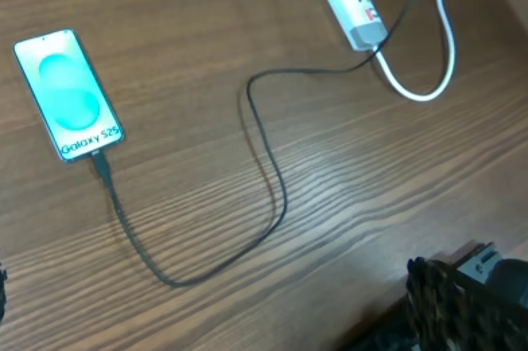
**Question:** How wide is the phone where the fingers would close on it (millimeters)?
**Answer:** 69mm

